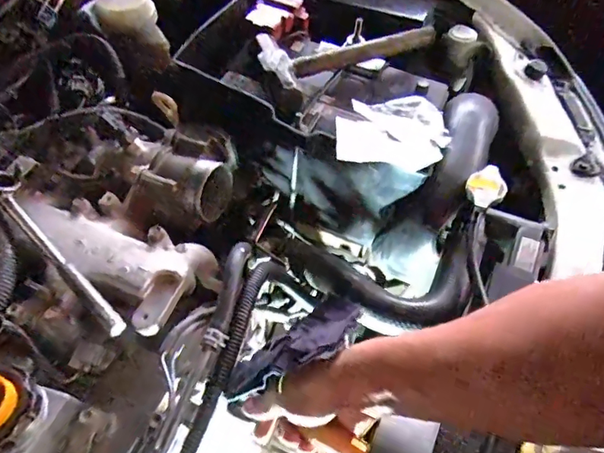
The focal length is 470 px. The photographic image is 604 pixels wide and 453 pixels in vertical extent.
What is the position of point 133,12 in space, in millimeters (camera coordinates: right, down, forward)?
(-244, -311, 688)

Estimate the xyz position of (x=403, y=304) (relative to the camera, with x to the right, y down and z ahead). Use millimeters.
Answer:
(107, 82, 497)

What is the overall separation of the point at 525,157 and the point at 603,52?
27.4cm

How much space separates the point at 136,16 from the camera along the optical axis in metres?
0.690

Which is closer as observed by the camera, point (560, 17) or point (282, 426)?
point (282, 426)

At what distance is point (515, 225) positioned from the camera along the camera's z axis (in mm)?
556

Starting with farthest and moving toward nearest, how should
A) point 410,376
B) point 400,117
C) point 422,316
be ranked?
1. point 400,117
2. point 422,316
3. point 410,376

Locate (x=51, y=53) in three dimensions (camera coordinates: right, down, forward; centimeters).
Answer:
(-31.8, -22.0, 60.2)

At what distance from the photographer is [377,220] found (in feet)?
2.205

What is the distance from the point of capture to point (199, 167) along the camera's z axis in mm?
538

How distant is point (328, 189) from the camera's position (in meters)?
0.660

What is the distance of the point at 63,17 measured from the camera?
0.603 m

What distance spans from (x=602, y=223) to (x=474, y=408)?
0.376 metres

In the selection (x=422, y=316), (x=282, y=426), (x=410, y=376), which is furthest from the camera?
(x=422, y=316)

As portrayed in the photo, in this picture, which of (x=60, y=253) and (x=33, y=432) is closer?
(x=33, y=432)

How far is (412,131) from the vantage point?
56.8cm

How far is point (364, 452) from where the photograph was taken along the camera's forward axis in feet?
1.368

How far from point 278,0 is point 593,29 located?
474mm

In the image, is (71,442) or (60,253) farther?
(60,253)

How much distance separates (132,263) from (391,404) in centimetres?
26.7

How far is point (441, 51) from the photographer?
2.510 feet

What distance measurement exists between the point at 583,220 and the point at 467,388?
0.367 meters

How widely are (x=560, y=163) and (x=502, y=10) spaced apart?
0.284 m
